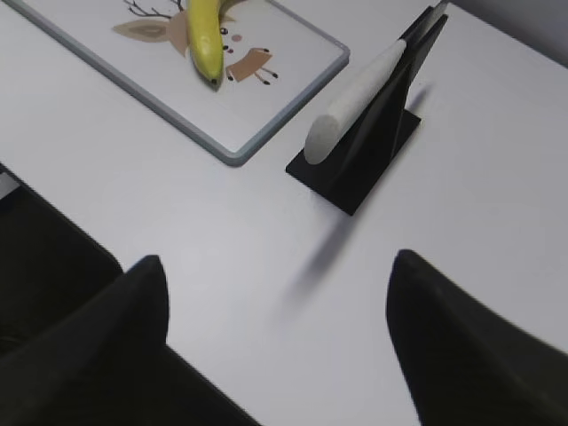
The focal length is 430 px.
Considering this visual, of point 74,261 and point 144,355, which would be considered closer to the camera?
point 144,355

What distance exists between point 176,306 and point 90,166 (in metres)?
0.15

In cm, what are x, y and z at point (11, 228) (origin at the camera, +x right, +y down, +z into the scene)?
(-22.2, 2.6, 35.6)

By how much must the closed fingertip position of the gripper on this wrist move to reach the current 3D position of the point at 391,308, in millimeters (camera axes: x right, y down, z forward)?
(30, 5, -1)

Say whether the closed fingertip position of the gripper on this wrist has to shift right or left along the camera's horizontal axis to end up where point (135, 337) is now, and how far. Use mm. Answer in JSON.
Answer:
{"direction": "left", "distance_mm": 32}

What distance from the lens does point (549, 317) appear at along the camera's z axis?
0.39 m

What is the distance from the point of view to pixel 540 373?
6.7cm

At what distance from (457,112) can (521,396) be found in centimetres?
48.4

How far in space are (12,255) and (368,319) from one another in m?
0.29

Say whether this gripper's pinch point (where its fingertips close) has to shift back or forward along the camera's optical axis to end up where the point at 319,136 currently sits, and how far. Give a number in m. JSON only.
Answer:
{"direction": "forward", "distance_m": 0.133}

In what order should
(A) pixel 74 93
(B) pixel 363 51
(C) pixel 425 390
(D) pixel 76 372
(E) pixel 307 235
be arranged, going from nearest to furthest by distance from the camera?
1. (D) pixel 76 372
2. (C) pixel 425 390
3. (E) pixel 307 235
4. (A) pixel 74 93
5. (B) pixel 363 51

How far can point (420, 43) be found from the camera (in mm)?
355

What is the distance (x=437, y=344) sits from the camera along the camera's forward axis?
0.09m

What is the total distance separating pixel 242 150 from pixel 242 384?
20.2 cm

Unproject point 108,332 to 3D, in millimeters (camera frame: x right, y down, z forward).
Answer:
(-33, 26, 82)

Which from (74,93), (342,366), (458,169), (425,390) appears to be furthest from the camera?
(458,169)

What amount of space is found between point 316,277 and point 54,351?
11.86 inches

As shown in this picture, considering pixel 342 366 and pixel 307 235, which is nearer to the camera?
pixel 342 366

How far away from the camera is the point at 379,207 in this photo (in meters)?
0.41

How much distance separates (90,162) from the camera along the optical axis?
0.38 metres

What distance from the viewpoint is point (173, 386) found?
31.9 cm

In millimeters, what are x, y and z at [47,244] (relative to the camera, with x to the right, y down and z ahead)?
(-192, 39, 354)

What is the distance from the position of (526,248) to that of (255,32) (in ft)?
1.20

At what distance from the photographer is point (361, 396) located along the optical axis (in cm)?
32.3

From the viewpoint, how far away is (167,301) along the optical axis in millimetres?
120

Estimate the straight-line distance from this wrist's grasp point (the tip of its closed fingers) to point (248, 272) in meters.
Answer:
0.24

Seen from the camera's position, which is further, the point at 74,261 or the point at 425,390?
the point at 74,261
